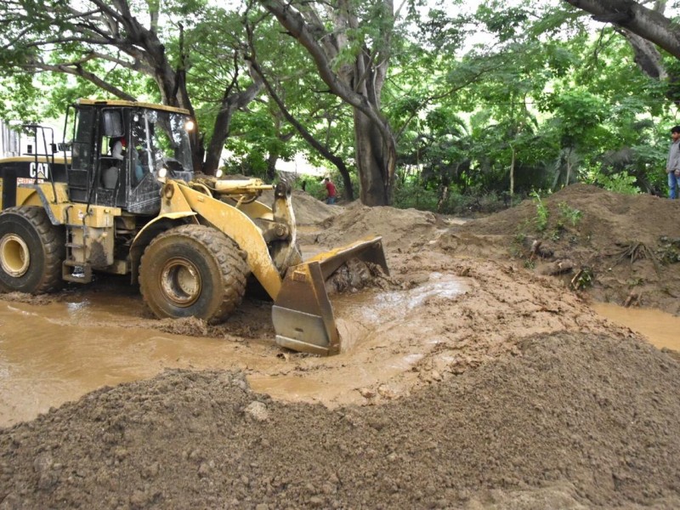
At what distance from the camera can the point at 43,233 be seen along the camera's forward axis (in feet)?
21.2

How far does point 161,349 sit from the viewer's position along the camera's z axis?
4.80 meters

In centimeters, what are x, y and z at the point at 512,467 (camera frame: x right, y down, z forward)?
(94, 115, 284)

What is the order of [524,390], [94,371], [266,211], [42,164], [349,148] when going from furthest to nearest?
1. [349,148]
2. [42,164]
3. [266,211]
4. [94,371]
5. [524,390]

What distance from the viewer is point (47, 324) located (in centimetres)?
560

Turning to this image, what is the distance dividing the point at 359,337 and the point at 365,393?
4.82 feet

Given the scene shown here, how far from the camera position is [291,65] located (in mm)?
15609

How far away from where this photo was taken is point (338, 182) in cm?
2769

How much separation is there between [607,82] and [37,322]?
16.5 metres

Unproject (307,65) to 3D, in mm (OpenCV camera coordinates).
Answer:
(-973, -5651, 15500)

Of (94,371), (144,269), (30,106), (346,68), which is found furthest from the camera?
(30,106)

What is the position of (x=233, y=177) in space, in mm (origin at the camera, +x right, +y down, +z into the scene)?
(-1746, -1273, 8531)

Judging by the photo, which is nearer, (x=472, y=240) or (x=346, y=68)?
(x=472, y=240)

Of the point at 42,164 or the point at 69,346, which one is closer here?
the point at 69,346

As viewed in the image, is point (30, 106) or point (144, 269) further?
point (30, 106)

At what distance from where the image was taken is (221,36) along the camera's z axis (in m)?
13.8

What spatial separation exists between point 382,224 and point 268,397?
8.53m

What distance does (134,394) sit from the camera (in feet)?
10.9

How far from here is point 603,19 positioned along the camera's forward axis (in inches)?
324

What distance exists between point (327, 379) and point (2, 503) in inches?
85.8

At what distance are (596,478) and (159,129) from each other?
5.65 metres

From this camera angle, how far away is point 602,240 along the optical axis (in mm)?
8406

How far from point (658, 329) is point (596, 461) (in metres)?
4.34
